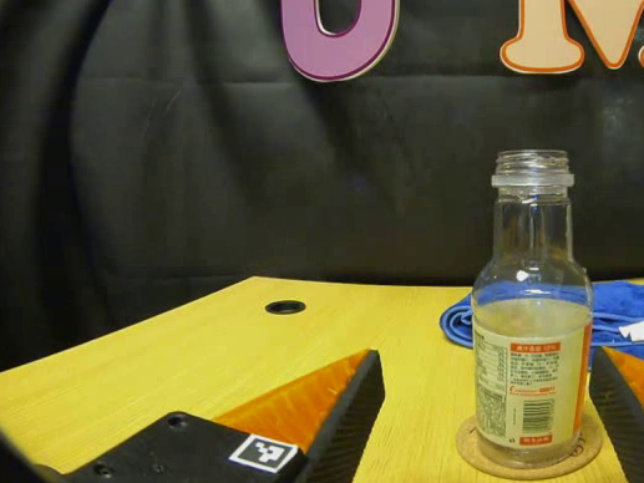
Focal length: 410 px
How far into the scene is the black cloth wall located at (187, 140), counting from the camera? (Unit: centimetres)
In this image, the depth of the black cloth wall located at (187, 140) is roughly 68.8 centimetres.
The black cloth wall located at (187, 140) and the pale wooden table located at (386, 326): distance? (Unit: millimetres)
Between the black cloth wall located at (187, 140) and the pale wooden table located at (386, 326), the distance is 511 millimetres.
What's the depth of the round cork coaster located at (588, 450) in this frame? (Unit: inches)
The estimated depth of the round cork coaster located at (588, 450) from the camera is 6.1 inches.
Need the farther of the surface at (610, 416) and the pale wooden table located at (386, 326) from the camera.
Of the pair the surface at (610, 416) and the pale wooden table located at (386, 326), the one farther out is the pale wooden table located at (386, 326).
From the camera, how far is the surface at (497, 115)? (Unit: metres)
The camera is separated from the surface at (497, 115) by 0.461 metres.
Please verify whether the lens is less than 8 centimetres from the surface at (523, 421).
no
